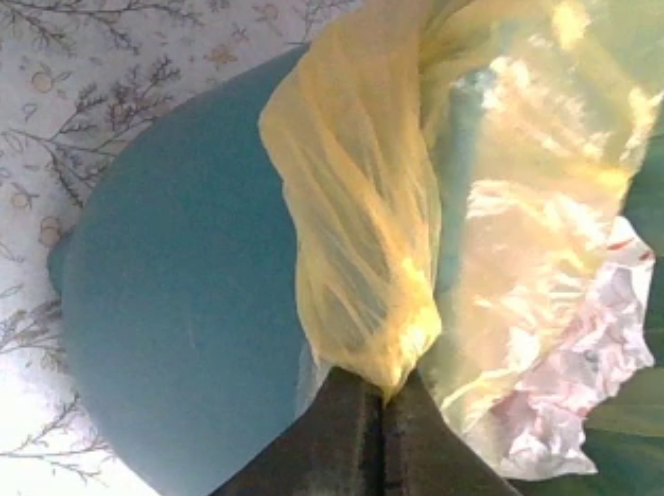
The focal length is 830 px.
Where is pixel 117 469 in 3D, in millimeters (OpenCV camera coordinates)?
(-103, 107, 402)

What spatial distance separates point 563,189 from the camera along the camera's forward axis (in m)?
0.151

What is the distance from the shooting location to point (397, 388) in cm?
12.0

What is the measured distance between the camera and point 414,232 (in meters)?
0.129

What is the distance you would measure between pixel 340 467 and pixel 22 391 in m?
0.321

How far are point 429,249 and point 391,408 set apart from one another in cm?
2.9

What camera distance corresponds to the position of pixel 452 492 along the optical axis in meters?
0.083

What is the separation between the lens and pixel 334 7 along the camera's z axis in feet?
1.627

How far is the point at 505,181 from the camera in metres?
0.142

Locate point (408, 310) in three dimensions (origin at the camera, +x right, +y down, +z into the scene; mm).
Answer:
(12, 10, 125)

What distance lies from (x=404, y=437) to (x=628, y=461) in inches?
8.26

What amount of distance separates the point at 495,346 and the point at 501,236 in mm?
19

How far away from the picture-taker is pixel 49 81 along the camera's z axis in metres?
0.389

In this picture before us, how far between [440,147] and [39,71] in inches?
11.75

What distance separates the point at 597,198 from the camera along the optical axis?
156 mm

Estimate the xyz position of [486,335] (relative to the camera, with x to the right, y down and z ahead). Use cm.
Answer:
(2.7, 1.5, 14.1)

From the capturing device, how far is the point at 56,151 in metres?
0.390

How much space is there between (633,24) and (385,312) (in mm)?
78
